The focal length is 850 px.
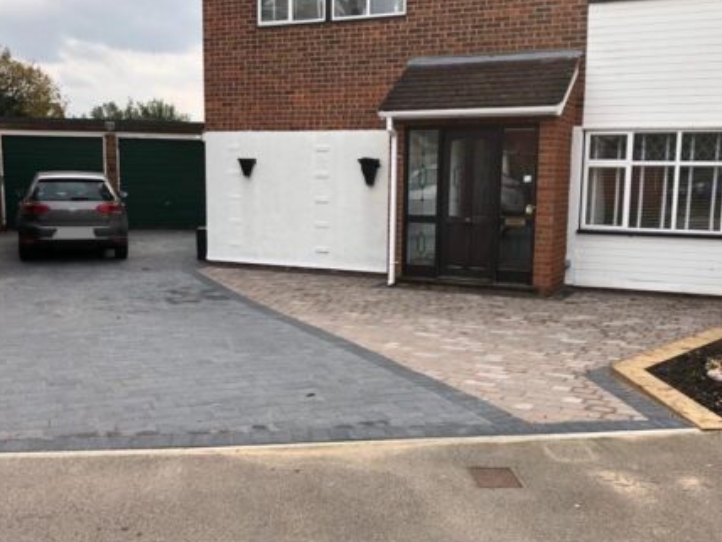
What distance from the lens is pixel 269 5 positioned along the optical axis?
1407 centimetres

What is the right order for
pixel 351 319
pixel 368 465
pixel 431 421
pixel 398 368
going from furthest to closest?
pixel 351 319, pixel 398 368, pixel 431 421, pixel 368 465

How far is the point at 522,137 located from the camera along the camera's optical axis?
11.7m

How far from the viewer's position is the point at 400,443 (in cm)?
533

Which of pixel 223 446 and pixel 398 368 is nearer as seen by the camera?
pixel 223 446

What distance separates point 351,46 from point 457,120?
253cm

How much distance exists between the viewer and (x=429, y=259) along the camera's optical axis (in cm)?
1262

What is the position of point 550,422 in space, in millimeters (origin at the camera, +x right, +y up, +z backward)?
(1300, -1040, -5751)

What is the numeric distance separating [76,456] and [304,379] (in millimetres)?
2300

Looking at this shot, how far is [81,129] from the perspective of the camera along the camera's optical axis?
71.4 ft

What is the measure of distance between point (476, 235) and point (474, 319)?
2600 millimetres

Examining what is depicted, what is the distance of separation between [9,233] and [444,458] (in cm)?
1805

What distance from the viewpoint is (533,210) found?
1163 centimetres

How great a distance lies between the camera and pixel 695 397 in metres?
6.32

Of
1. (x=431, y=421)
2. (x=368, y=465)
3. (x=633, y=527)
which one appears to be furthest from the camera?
(x=431, y=421)

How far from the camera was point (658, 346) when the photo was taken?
8.30 metres

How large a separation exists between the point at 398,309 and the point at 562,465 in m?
5.67

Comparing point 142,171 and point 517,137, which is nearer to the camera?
point 517,137

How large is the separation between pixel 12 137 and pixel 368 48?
1183cm

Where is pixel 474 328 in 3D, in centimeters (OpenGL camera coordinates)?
(126, -63, -929)

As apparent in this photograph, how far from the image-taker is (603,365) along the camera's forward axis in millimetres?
7525

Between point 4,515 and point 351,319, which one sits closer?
point 4,515

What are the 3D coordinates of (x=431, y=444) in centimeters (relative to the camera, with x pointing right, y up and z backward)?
(44, -110, -530)
